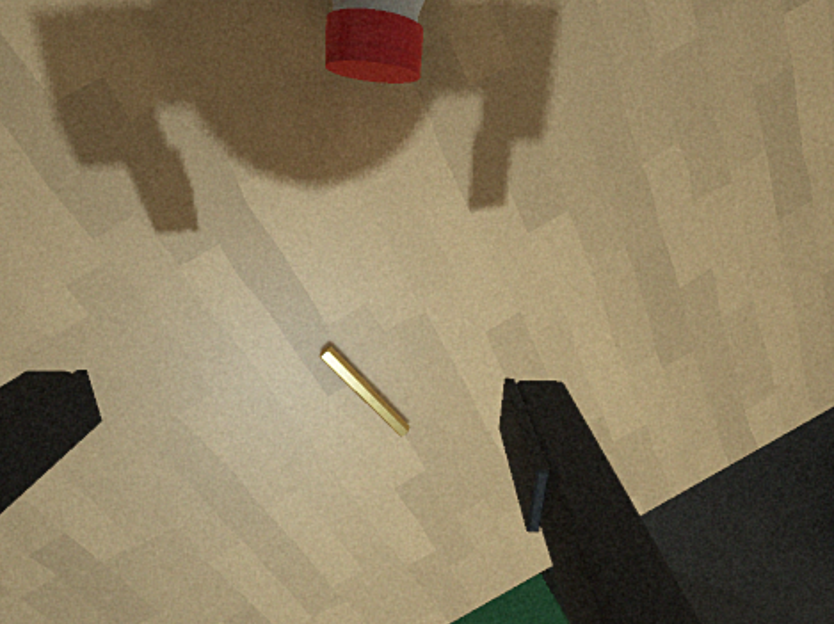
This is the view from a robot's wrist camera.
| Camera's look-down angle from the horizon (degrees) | 70° |
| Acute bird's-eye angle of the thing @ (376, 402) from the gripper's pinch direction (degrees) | 50° |
